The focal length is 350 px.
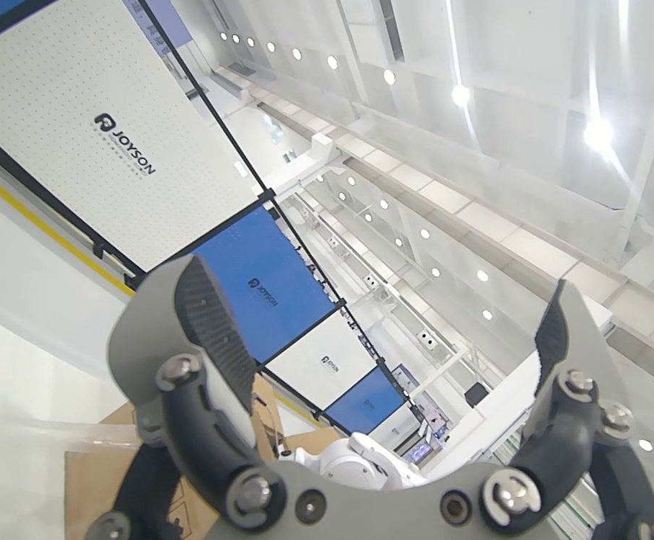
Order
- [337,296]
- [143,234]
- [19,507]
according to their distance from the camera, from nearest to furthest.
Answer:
[19,507] → [143,234] → [337,296]

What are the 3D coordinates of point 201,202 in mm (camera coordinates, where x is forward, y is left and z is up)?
(2497, 856, 463)

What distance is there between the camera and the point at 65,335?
5.520ft

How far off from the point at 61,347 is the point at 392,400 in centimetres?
429.1

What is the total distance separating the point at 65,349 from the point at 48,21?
1.533m

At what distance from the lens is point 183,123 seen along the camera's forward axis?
7.199ft

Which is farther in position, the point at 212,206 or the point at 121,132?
the point at 212,206

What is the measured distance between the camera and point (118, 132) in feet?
6.847

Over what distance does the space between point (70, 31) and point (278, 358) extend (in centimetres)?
292.2

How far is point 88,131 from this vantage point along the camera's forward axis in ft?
6.637

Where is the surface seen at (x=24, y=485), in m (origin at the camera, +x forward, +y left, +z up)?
(0.403, 0.331, -0.234)

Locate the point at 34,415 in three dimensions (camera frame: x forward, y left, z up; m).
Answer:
(0.478, 0.372, -0.184)

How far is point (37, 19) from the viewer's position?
168.8cm

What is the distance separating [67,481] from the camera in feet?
1.438

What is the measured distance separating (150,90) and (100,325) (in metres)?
1.314

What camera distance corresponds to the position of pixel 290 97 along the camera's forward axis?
9.596 m

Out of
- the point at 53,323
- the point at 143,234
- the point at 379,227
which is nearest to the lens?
the point at 53,323

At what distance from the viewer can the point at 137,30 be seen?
187.4 cm

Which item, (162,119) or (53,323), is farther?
(162,119)

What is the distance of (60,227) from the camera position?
223.0cm

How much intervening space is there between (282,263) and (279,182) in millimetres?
5688

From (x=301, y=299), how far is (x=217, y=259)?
924 millimetres

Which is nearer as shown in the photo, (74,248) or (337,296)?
(74,248)
